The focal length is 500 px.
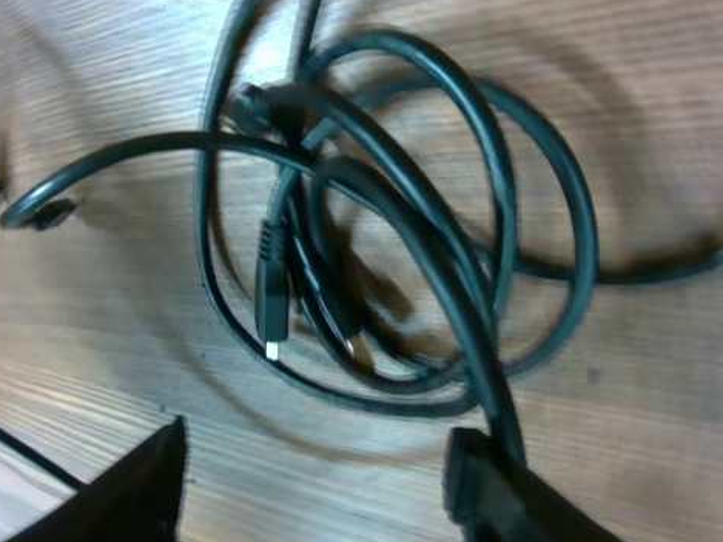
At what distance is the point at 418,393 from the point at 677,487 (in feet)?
0.27

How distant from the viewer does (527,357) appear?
0.525 feet

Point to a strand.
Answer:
(490, 370)

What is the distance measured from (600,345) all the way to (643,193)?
0.05m

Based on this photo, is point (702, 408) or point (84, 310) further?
point (84, 310)

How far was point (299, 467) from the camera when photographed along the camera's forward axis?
23.0 cm

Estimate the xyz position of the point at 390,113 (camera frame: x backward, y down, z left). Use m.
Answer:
(-0.153, -0.048, -0.009)

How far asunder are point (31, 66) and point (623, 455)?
28.0cm

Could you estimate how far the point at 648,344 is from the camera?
0.480 ft

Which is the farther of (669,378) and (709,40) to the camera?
(669,378)

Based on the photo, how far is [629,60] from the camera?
124mm

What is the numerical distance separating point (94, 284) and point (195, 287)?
0.238 ft

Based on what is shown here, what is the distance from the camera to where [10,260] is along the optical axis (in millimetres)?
279

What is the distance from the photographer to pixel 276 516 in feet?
0.83

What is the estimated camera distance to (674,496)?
0.521 ft

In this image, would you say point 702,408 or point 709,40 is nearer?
point 709,40

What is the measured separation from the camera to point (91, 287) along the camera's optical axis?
0.25 metres

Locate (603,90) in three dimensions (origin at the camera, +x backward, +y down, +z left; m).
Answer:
(-0.129, -0.045, -0.060)
